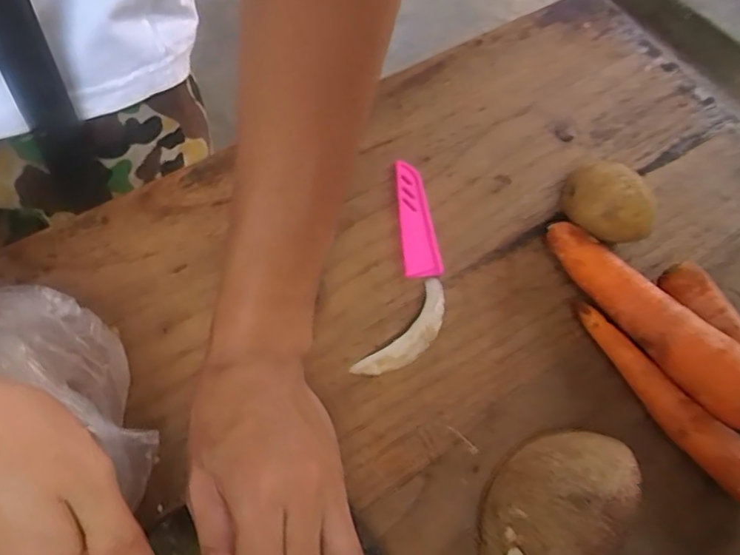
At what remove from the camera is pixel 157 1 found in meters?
0.41

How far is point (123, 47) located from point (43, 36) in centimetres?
6.0

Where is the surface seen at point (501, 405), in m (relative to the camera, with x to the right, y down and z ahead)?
(0.079, 0.078, 0.353)

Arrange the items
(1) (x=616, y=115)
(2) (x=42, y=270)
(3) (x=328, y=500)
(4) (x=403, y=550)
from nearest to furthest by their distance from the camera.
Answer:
(3) (x=328, y=500) → (4) (x=403, y=550) → (2) (x=42, y=270) → (1) (x=616, y=115)

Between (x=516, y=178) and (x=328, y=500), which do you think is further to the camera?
(x=516, y=178)

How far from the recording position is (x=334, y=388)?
13.58 inches

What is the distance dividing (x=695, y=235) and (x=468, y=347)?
0.20 m

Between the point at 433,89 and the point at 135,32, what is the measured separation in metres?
0.23

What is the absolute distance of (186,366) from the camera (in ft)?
1.10

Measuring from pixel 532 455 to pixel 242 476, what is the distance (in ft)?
0.54

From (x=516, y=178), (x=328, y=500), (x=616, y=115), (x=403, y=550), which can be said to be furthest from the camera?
(x=616, y=115)

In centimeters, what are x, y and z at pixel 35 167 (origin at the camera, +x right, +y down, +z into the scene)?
(-24.6, -8.1, 41.7)

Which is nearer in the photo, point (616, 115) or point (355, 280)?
point (355, 280)

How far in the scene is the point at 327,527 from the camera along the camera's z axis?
26.1 centimetres

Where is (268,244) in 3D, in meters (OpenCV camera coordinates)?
(-0.049, -0.016, 0.279)

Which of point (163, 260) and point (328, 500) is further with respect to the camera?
point (163, 260)

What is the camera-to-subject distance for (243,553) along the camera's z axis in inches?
9.44

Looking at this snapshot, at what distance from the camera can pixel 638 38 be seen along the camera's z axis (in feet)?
1.77

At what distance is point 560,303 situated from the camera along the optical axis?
1.295ft

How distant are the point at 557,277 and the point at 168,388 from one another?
0.26m

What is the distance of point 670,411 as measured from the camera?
0.35 meters

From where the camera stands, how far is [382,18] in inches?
10.18
